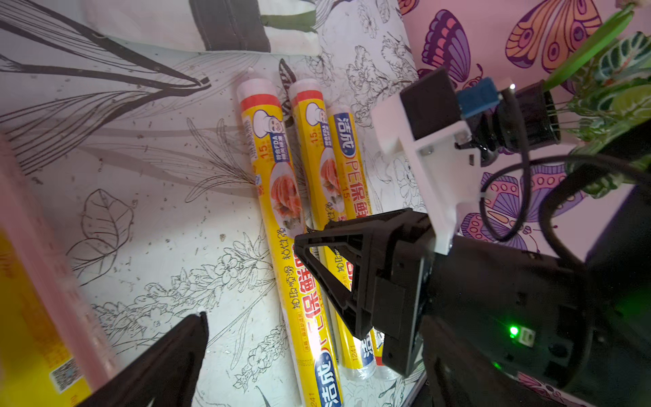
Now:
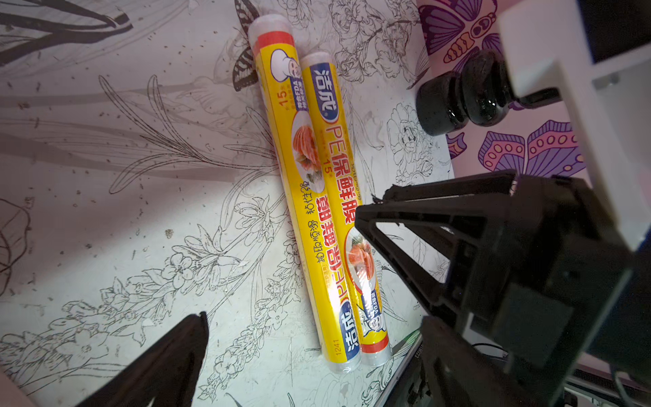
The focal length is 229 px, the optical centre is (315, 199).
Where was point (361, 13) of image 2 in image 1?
[371, 75]
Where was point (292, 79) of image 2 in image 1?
[321, 124]
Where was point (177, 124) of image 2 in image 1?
[235, 154]
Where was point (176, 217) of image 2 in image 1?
[228, 224]
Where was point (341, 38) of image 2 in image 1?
[355, 93]
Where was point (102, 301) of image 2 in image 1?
[171, 286]
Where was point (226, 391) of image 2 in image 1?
[256, 385]
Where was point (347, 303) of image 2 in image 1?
hidden
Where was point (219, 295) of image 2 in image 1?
[255, 294]
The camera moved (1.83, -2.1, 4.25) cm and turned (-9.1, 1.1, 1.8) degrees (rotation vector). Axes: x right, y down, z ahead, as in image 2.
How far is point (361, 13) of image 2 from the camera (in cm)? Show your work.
In image 1: (371, 75)
Lens distortion: small, but non-square pixels can throw off triangulation
Estimated depth ≈ 30.1 cm
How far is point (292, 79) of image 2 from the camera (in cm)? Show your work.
In image 1: (321, 124)
Lens distortion: small, but non-square pixels can throw off triangulation
Estimated depth ≈ 19.3 cm
